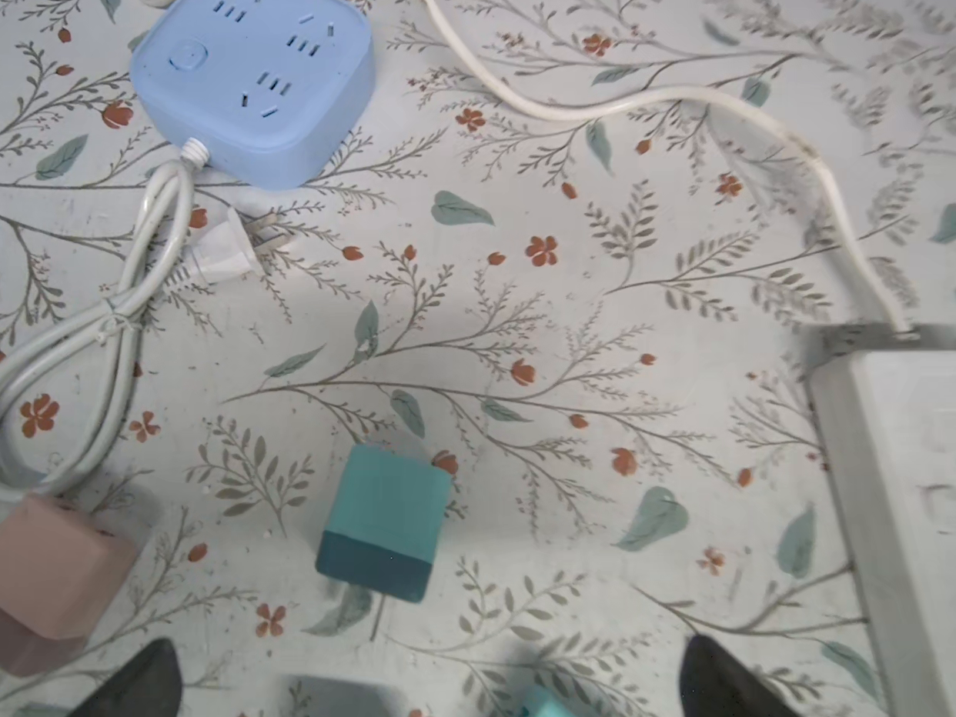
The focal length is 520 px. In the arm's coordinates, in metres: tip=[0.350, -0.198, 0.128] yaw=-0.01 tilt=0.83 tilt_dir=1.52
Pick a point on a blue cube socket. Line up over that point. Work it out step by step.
Blue cube socket: pixel (249, 70)
Going straight down, the gripper lands at: (412, 624)
Offset right in the picture ≈ -0.077 m
Offset up in the picture ≈ 0.225 m
Picture right, in the arm's axes = (cos(yaw), sin(yaw)) = (cos(-0.01), sin(-0.01)) = (1.000, -0.010)
Picture up, in the arm's axes = (-sin(yaw), cos(yaw)) = (0.010, 1.000)
Move = offset right × picture right + offset up × picture up = -0.077 × (1.000, -0.010) + 0.225 × (0.010, 1.000) = (-0.075, 0.226) m
New position = tip + move = (0.350, -0.198) + (-0.075, 0.226) = (0.275, 0.028) m
Distance to move = √((-0.075)² + 0.226²) = 0.238 m
Lined up before the move (within 0.02 m)? 0.238 ≥ 0.02, so no
